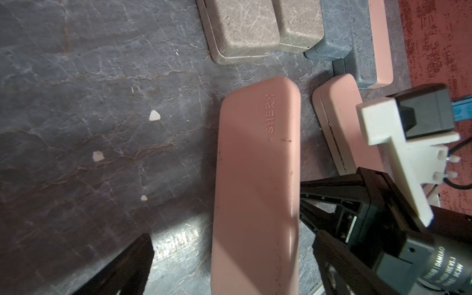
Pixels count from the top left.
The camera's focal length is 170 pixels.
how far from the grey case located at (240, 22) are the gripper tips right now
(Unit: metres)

Roughly 0.159m.

